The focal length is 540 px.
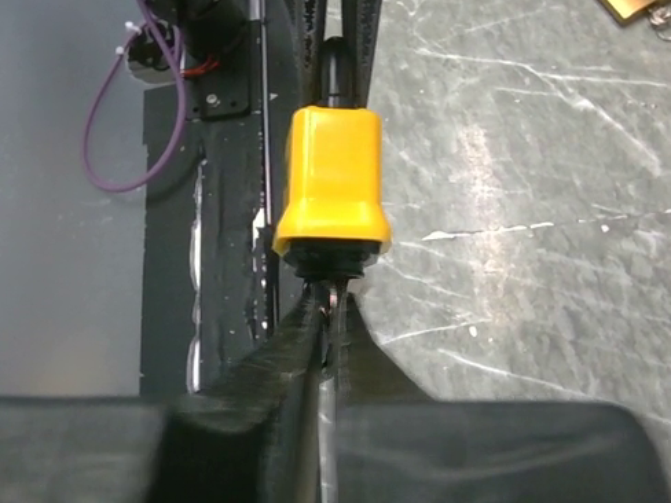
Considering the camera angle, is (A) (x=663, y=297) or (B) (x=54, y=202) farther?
(B) (x=54, y=202)

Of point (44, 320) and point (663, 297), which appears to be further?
point (44, 320)

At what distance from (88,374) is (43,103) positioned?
0.306 metres

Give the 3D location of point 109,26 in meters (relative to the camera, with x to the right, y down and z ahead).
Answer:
(-0.255, -0.254, 0.606)

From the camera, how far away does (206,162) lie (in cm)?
53.1

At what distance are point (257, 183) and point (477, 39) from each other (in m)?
0.259

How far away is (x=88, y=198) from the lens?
21.37 inches

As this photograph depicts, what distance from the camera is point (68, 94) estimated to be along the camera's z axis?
1.929ft

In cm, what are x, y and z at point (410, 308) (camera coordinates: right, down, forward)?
(6.4, 4.8, 45.9)

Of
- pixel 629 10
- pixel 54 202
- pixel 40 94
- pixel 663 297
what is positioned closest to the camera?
pixel 663 297

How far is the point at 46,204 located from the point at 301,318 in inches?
20.45

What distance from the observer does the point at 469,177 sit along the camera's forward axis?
1.589 ft

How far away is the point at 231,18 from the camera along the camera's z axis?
0.538 m

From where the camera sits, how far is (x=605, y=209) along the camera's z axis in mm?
455

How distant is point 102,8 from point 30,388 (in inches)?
16.57

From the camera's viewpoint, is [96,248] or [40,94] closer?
[96,248]

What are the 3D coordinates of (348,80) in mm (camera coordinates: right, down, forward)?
(4, -47, 146)

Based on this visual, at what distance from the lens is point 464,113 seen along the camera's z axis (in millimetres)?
504

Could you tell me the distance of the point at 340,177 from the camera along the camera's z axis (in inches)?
5.15

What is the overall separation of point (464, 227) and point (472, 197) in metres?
0.029

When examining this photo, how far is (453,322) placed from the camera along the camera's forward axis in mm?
450

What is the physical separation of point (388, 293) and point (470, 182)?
126 millimetres

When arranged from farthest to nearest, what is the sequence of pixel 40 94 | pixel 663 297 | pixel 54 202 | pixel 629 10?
pixel 40 94 > pixel 54 202 > pixel 629 10 > pixel 663 297
